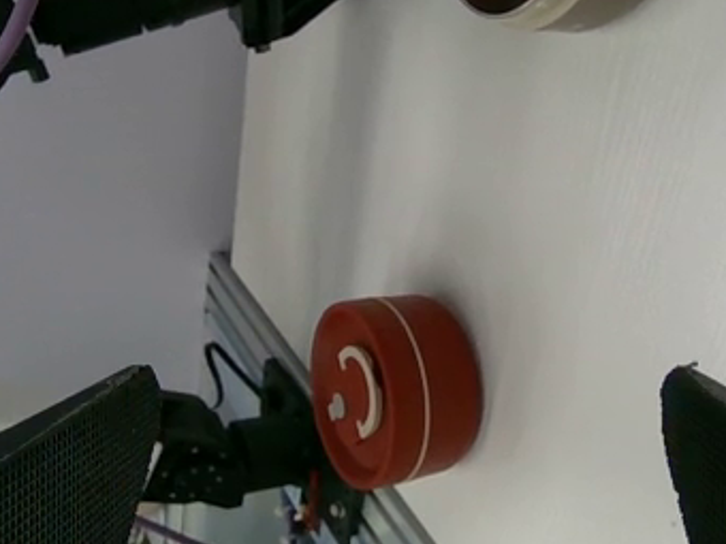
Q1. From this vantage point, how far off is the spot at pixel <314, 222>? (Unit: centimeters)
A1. 70.0cm.

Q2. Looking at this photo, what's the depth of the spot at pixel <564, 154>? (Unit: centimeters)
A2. It's about 41.2cm away.

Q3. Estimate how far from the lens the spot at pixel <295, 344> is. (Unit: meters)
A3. 0.761m, roughly.

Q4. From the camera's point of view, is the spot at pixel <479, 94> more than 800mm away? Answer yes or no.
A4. no

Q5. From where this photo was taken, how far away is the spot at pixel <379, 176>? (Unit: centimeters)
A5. 59.1cm or so.

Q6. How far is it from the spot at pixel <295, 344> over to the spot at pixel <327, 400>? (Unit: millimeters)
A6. My estimate is 211mm.

